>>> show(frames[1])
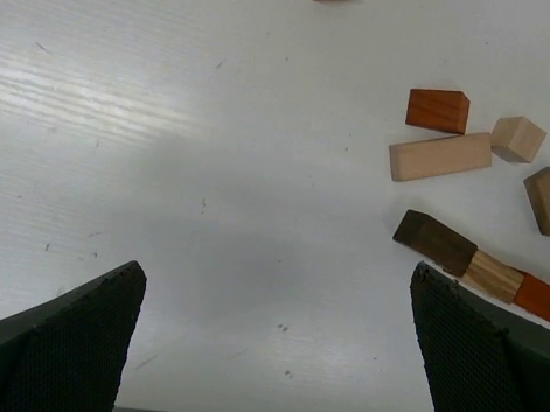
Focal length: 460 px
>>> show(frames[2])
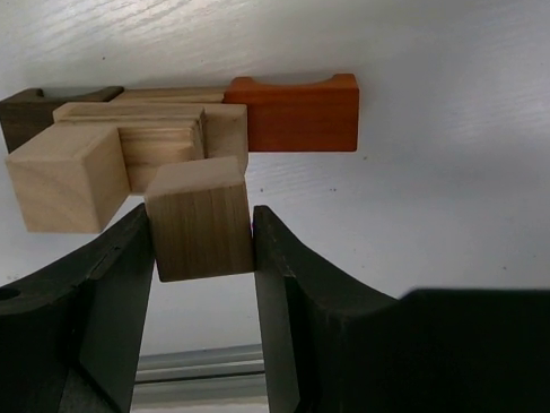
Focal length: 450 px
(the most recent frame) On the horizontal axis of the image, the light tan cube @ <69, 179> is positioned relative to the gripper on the left.
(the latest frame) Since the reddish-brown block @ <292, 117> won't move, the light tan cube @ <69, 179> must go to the right in the image to meet it.
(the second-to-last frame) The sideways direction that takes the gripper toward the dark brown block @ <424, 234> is right.
